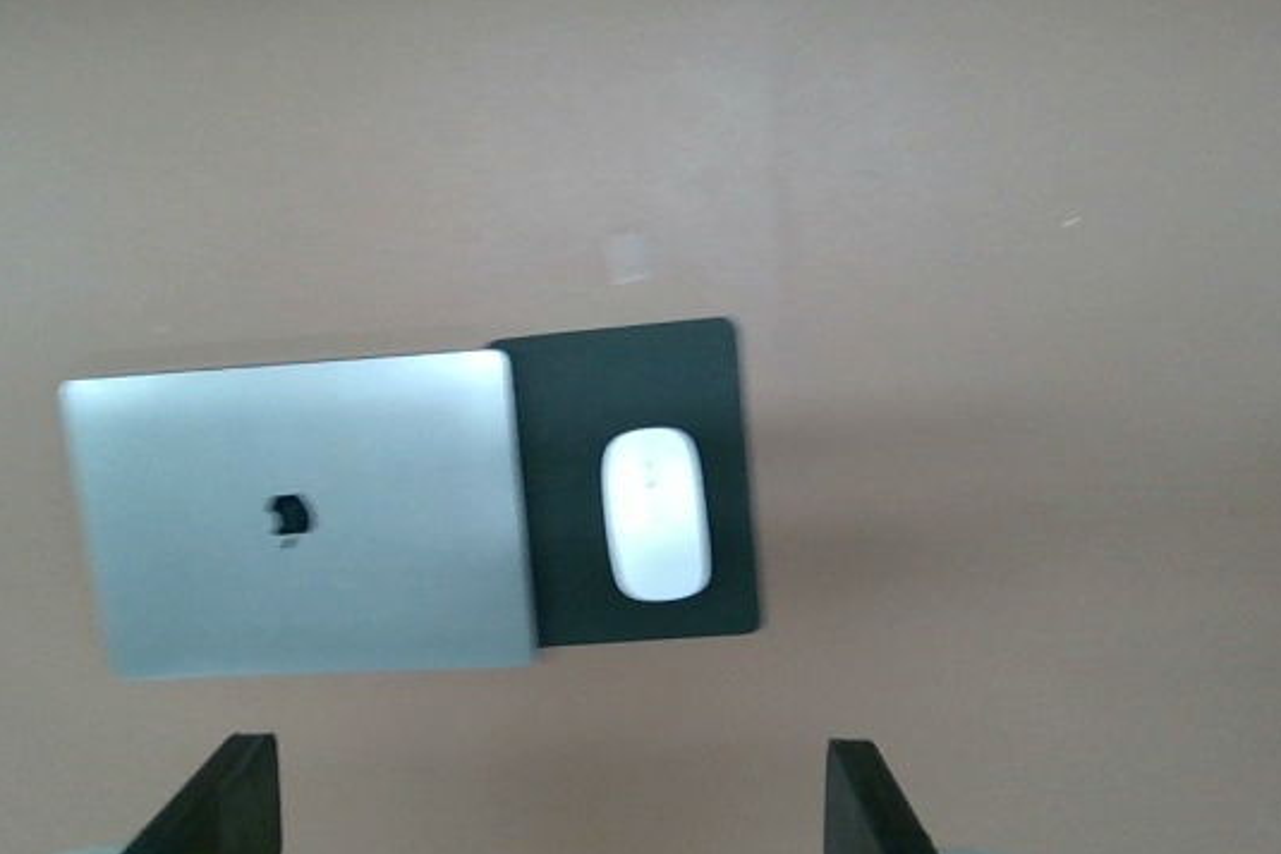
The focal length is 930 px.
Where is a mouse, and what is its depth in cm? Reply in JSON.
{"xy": [650, 465], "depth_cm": 59.3}
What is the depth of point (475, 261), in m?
0.586
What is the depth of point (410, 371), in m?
0.589
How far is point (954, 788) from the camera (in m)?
0.611
